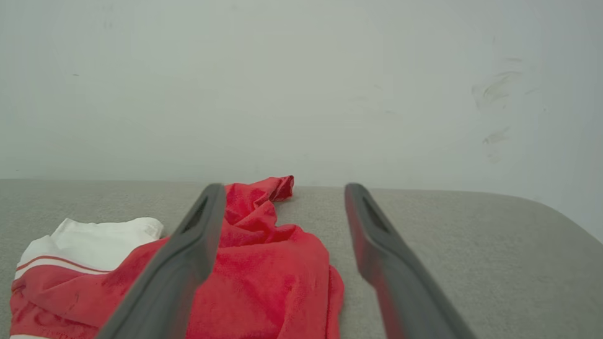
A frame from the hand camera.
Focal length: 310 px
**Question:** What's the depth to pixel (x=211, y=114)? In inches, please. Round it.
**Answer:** 25 inches

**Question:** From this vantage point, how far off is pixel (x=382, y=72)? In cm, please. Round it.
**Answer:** 57 centimetres

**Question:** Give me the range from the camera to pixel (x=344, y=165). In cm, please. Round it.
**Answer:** 65 centimetres

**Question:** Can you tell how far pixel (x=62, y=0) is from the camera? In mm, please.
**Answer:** 550 millimetres

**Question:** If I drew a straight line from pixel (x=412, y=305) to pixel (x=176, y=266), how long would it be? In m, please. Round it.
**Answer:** 0.06 metres

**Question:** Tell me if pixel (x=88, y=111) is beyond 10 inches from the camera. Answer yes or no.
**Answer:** Yes

